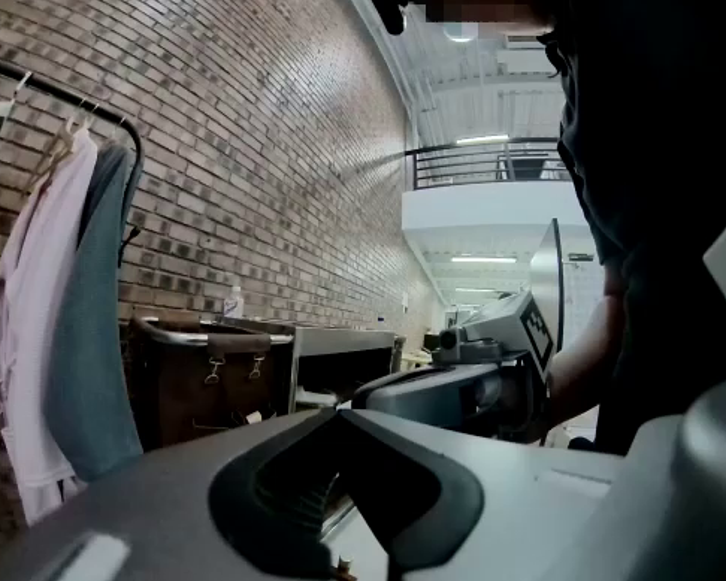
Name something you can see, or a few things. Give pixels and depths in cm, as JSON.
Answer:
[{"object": "brown bag", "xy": [205, 374], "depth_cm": 36.1}]

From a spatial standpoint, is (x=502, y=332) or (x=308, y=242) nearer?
(x=502, y=332)

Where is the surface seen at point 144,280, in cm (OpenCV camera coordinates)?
(-69.3, -4.3, 52.9)

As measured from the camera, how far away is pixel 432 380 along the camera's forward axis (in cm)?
13.9

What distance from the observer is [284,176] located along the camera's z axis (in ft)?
3.630

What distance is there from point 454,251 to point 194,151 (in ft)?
13.362

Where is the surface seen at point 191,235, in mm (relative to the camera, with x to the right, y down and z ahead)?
(-618, -212, 680)

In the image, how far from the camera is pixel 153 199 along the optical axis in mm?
537

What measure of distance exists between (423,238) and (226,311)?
3163 millimetres

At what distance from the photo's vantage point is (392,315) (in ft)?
9.539

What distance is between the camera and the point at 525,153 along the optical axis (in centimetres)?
271.5

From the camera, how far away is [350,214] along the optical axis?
1.789m

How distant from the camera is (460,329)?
215 millimetres

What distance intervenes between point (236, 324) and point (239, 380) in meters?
0.312

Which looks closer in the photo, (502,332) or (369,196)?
(502,332)

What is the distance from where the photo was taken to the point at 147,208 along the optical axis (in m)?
0.522

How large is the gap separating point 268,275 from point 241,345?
0.683 meters

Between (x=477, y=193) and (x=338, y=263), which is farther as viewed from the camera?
(x=477, y=193)
